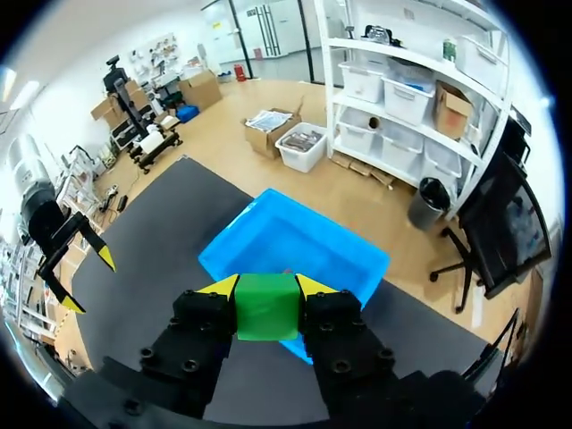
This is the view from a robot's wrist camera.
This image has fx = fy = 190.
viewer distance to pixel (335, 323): 2.7 inches
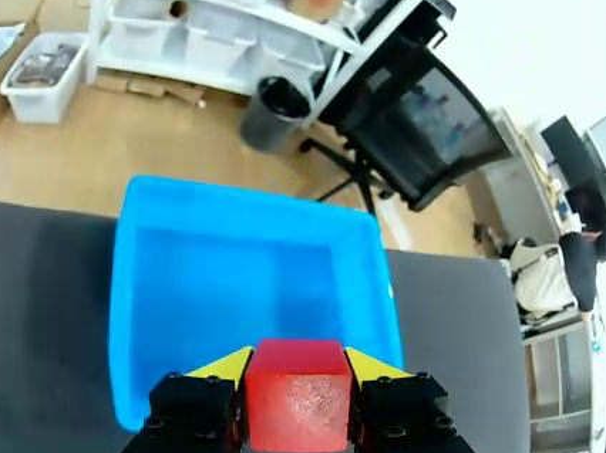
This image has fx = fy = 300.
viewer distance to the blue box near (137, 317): 8.2 inches
